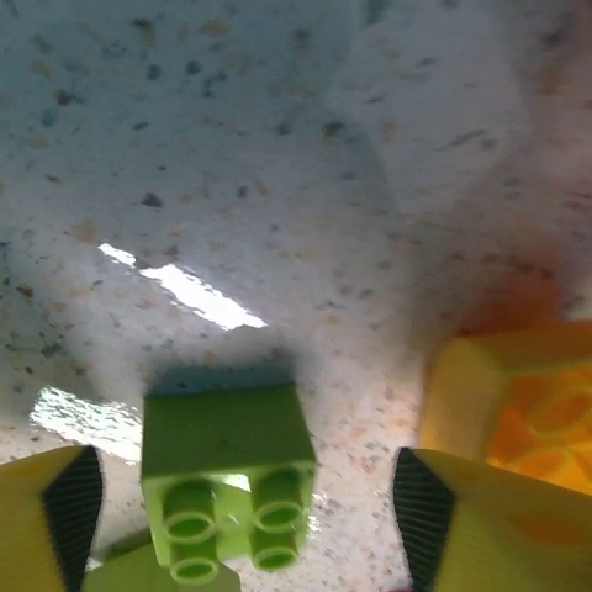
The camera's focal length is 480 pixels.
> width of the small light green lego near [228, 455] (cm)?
3.1
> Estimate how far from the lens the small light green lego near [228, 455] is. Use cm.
8.6
